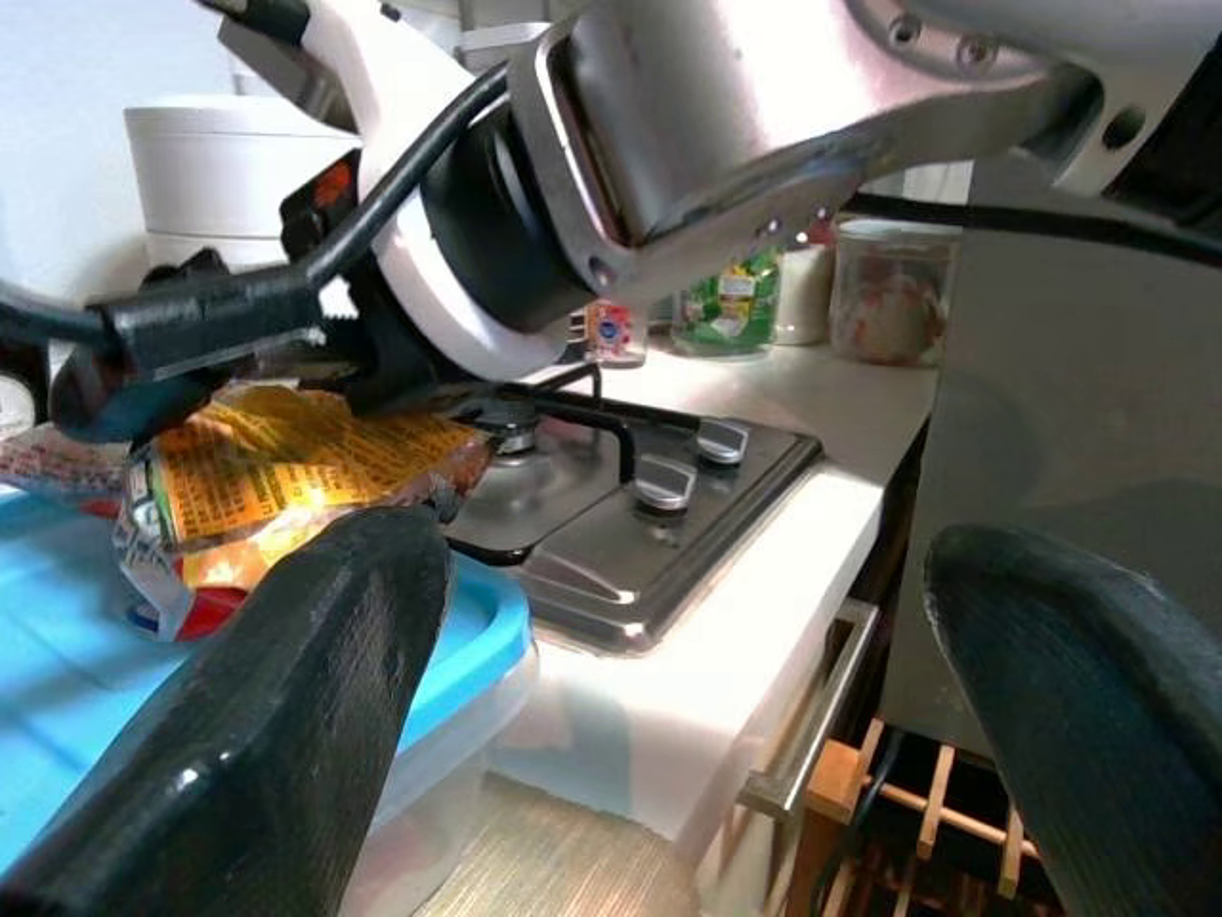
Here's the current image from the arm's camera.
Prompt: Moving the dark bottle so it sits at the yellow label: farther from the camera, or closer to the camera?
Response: closer

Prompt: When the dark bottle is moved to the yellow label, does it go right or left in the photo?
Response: right

